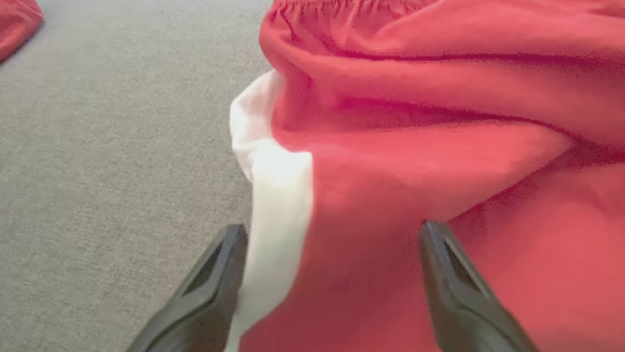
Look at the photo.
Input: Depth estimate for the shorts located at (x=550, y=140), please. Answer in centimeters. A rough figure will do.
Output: Roughly 14 centimetres
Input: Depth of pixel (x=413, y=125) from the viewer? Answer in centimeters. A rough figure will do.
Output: Roughly 16 centimetres
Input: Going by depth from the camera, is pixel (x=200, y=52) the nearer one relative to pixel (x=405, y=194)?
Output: No
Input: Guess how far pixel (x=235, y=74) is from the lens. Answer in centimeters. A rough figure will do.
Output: Roughly 24 centimetres
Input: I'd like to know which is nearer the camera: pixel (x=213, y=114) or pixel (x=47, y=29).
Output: Pixel (x=213, y=114)
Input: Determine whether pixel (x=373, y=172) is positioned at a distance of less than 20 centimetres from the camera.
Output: Yes
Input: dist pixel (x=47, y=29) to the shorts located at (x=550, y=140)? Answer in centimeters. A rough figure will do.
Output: Roughly 39 centimetres
